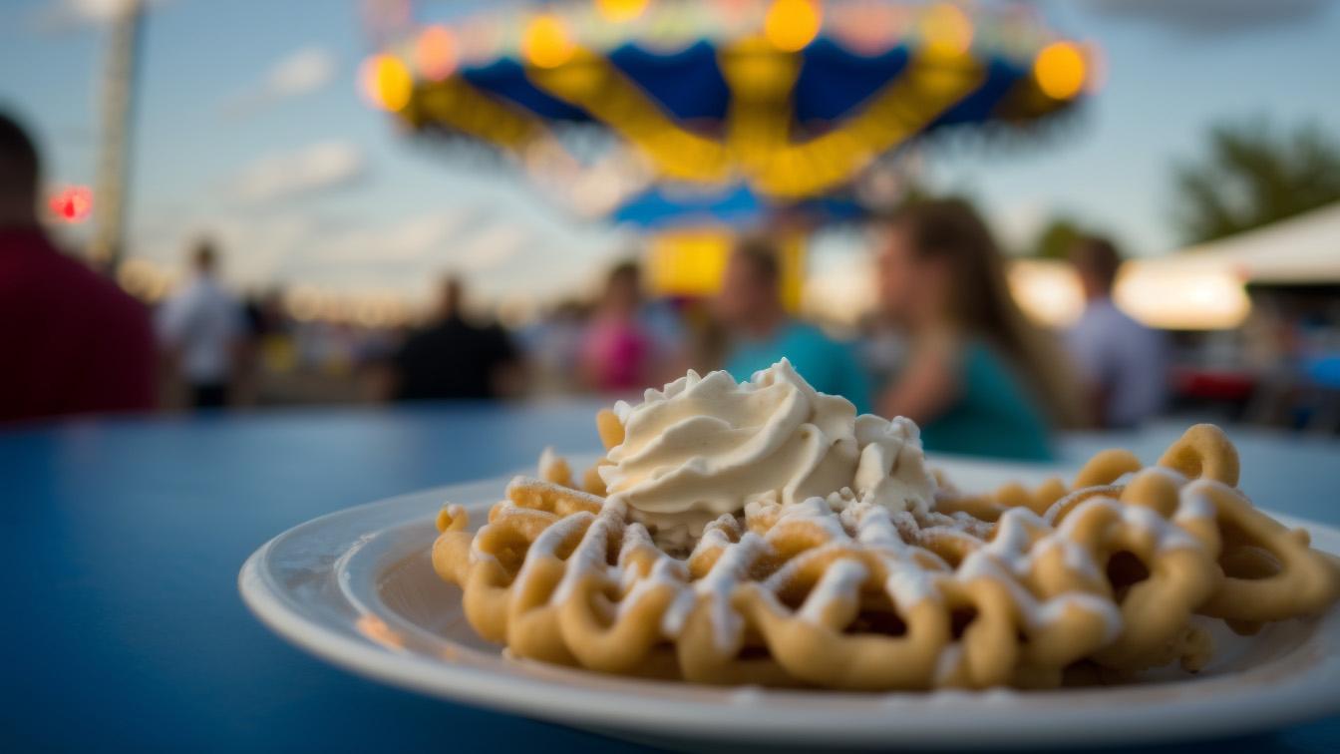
Am I right that the woman with blonde hair is wider than 1 meter?
(A) Yes (B) No
Answer:
(B)
